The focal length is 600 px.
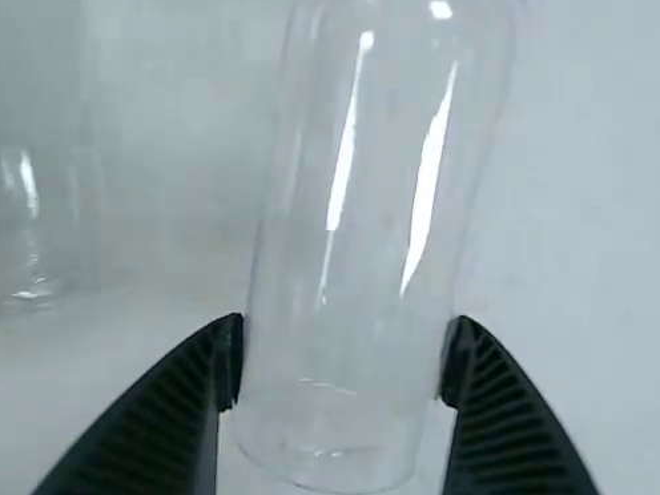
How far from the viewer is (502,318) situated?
18.3 cm

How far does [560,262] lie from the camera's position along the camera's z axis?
0.181m

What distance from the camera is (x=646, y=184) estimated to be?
178 mm

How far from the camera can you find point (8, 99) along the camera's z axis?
15.5 centimetres

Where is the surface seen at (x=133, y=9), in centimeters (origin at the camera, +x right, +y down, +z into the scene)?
(-5.0, -6.0, 15.5)

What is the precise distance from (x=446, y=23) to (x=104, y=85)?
0.089 m

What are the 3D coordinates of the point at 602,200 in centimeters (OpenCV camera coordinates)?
(8.0, -1.4, 17.8)

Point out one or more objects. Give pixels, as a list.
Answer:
- clear plastic bottle [375, 178]

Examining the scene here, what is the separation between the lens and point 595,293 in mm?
184

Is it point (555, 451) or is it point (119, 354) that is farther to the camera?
point (119, 354)

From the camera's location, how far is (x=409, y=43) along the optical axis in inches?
5.97

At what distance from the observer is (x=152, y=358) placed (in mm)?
177

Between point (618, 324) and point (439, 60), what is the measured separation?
10.0 centimetres

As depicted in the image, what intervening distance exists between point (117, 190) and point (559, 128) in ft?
0.407

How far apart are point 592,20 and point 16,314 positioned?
0.180 meters

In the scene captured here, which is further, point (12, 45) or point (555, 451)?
point (12, 45)

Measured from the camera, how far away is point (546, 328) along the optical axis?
0.185m
